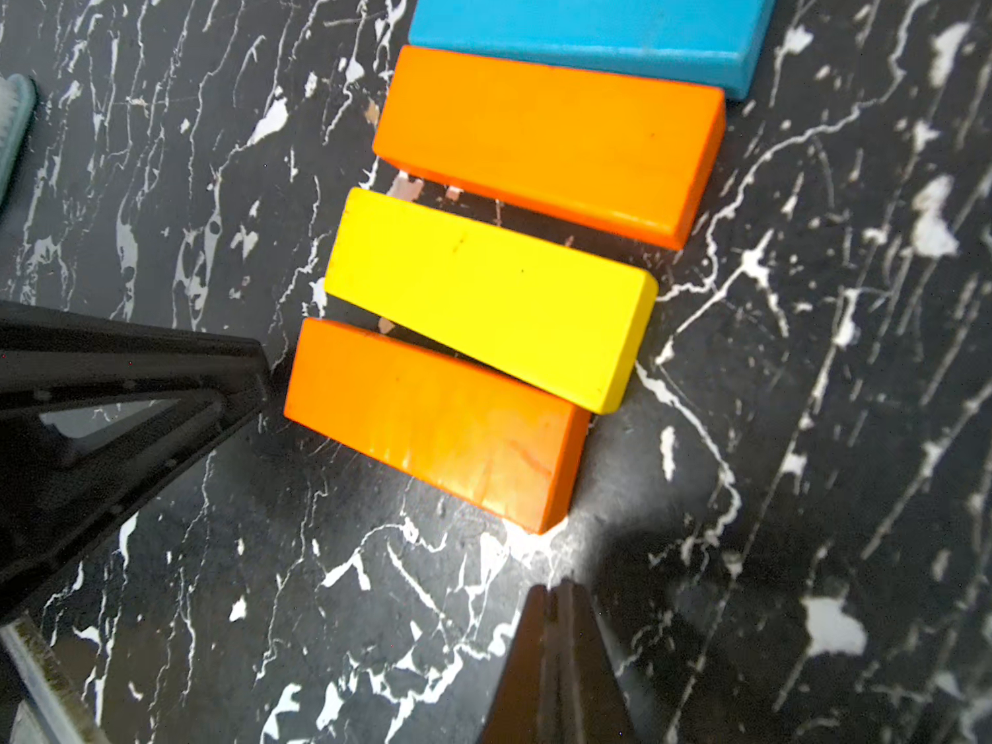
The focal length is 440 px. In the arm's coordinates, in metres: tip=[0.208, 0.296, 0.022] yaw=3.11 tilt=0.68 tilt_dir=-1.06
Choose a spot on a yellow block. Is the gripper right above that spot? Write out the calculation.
Yellow block: at (537, 307)
Going straight down, the gripper lands at: (564, 606)
Gap right in the picture ≈ -0.006 m
Gap up in the picture ≈ 0.060 m
Picture right, in the arm's axes = (cos(yaw), sin(yaw)) = (cos(3.11), sin(3.11)) = (-1.000, 0.032)
Picture up, in the arm's axes = (-sin(yaw), cos(yaw)) = (-0.032, -1.000)
Move = gap right · picture right + gap up · picture up = -0.006 · (-1.000, 0.032) + 0.060 · (-0.032, -1.000) = (0.004, -0.060) m
Target = tip + move = (0.208, 0.296) + (0.004, -0.060) = (0.212, 0.236) m
Length of the move = √(0.004² + (-0.060)²) = 0.060 m
Lined up (within 0.02 m)? 0.060 ≥ 0.02, so no
